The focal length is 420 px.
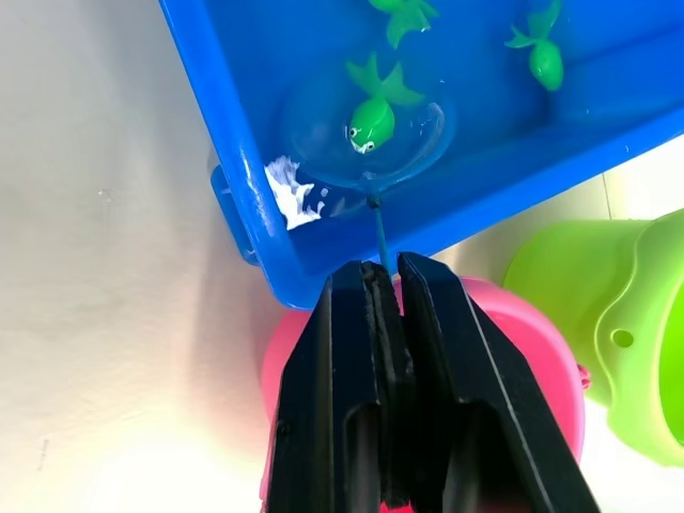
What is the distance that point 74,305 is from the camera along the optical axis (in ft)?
0.572

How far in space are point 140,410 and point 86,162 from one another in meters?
0.112

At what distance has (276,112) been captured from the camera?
0.597 ft

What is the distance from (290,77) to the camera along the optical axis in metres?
0.180

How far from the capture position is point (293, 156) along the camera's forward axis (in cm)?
18.6

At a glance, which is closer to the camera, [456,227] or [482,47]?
[456,227]

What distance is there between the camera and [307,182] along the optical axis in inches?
7.41

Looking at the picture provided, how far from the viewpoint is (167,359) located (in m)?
0.191

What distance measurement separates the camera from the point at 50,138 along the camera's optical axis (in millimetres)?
163

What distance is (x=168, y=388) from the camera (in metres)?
0.194

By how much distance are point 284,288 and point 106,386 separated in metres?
0.112

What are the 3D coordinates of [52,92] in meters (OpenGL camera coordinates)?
(-0.113, 0.062, -0.161)

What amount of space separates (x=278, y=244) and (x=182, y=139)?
85 millimetres

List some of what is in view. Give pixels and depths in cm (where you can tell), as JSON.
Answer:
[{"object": "net", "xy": [370, 129]}, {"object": "pink bucket", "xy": [534, 342], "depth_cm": 16.4}]

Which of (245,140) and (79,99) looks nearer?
(245,140)

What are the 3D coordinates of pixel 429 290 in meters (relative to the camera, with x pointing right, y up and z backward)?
(0.015, -0.006, -0.071)

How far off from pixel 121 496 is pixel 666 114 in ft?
0.991
